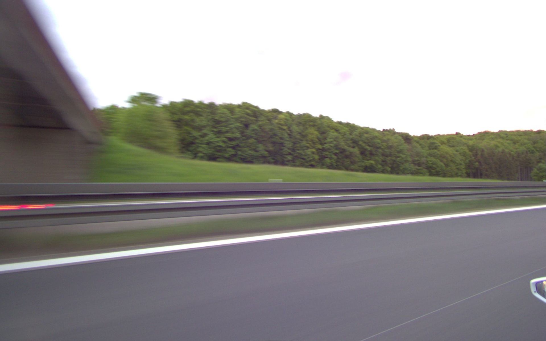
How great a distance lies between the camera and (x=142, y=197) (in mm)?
7918

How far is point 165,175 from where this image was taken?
23069 mm

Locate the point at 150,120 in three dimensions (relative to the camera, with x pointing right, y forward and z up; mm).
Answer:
(-16866, 37978, 6737)

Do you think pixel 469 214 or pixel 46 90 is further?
pixel 46 90

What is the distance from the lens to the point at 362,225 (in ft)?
25.4

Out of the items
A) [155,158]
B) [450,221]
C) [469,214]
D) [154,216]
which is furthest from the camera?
[155,158]

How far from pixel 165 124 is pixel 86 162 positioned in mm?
24098

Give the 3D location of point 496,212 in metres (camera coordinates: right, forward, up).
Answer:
(8.87, 11.22, -1.52)

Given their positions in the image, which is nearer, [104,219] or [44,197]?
[104,219]

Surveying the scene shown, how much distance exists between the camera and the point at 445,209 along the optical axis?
37.1ft

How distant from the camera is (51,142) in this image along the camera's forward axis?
16.9 metres

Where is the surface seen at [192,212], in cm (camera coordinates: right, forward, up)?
(-181, 615, -86)

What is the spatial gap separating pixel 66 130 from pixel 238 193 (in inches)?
565

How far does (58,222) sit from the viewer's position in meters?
4.93

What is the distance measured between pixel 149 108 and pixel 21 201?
36.6 metres

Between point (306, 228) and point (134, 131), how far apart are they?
42.1m

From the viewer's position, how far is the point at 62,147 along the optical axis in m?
17.1

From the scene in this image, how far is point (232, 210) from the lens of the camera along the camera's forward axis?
6.66 meters

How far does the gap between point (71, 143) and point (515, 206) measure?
24697 millimetres

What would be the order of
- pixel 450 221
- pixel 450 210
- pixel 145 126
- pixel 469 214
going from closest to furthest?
1. pixel 450 221
2. pixel 469 214
3. pixel 450 210
4. pixel 145 126

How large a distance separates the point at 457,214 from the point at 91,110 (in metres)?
21.4

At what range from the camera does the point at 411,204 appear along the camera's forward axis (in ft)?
39.6

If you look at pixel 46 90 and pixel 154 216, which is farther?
pixel 46 90
